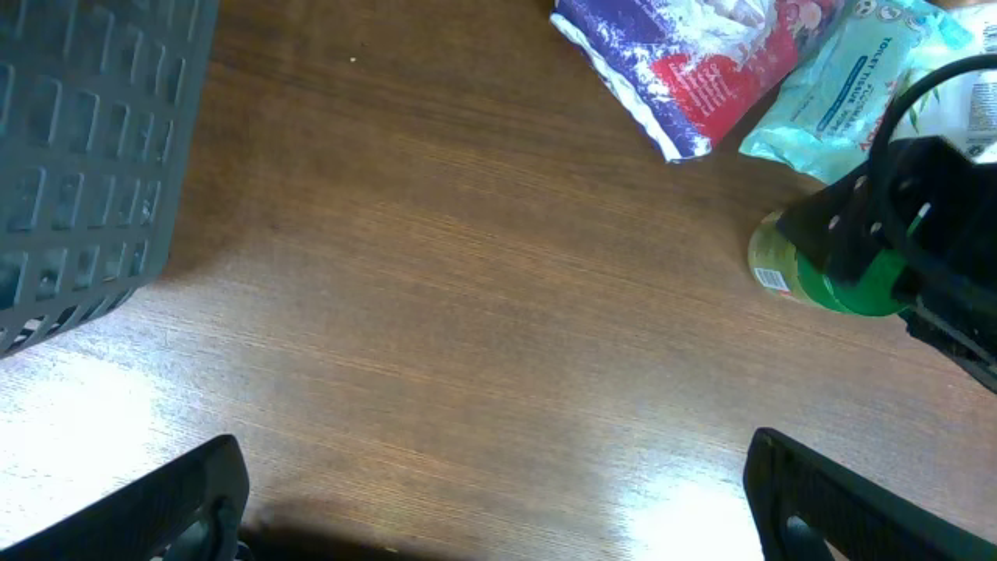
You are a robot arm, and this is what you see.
In its own frame, the gripper should go toward the dark grey slatted basket at (102, 56) by 7 inches to the left and 3 inches up.
Looking down the gripper's axis, the fingertips are behind the dark grey slatted basket at (102, 56) by 7 inches.
